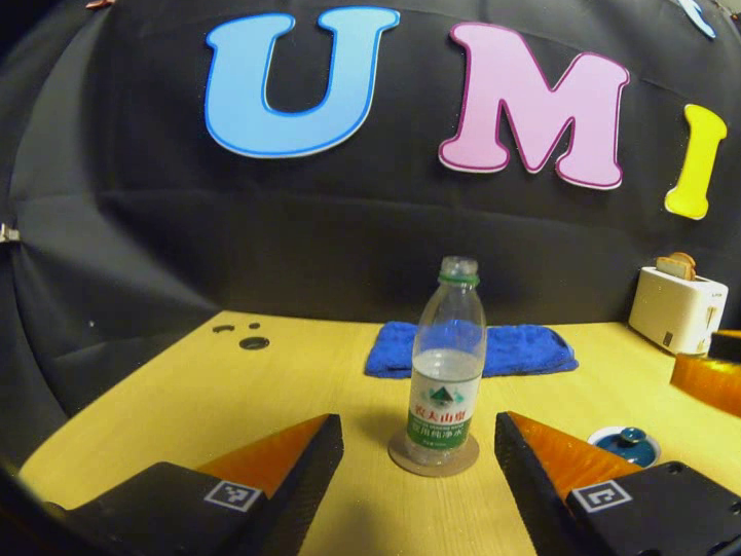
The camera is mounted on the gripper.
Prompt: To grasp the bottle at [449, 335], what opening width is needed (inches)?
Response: Probably around 2.2 in.

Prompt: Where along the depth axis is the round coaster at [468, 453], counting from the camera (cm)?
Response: It's roughly 29.4 cm from the lens.

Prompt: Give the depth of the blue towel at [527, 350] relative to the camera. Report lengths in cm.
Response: 52.0 cm.

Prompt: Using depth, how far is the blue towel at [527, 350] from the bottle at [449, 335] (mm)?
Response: The distance is about 329 mm.

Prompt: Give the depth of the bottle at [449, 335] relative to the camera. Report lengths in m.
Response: 0.248 m.

